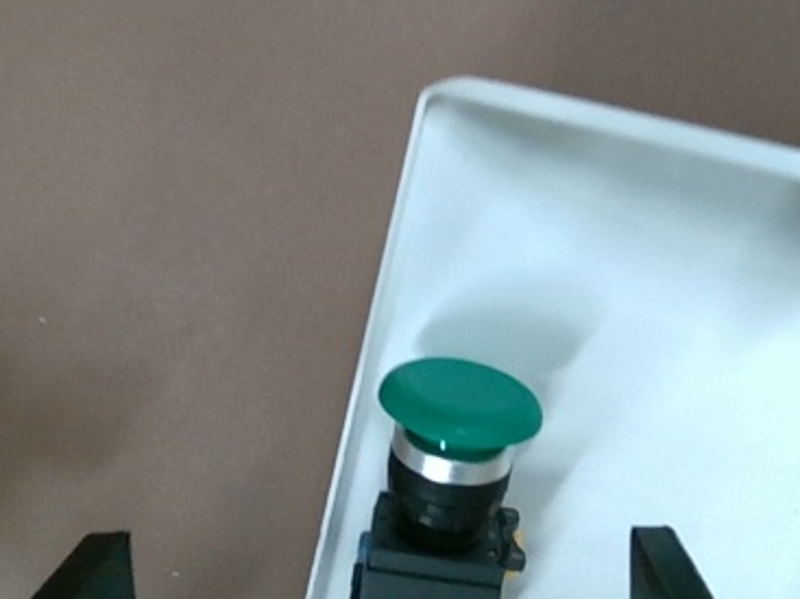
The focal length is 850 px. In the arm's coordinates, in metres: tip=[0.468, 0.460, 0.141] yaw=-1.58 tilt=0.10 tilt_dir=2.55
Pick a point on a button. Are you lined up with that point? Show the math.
Button: at (443, 528)
Going straight down, the gripper lands at: (391, 491)
Gap right in the picture ≈ 0.011 m
Gap up in the picture ≈ -0.007 m
Picture right, in the arm's axes = (cos(yaw), sin(yaw)) = (cos(-1.58), sin(-1.58)) = (-0.009, -1.000)
Picture up, in the arm's axes = (-sin(yaw), cos(yaw)) = (1.000, -0.009)
Move = gap right * picture right + gap up * picture up = 0.011 * (-0.009, -1.000) + (-0.007) * (1.000, -0.009) = (-0.007, -0.011) m
Target = tip + move = (0.468, 0.460) + (-0.007, -0.011) = (0.461, 0.449) m
Distance to move = sqrt((-0.007)^2 + (-0.011)^2) = 0.013 m
Lined up (within 0.02 m)? 0.013 < 0.02, so yes
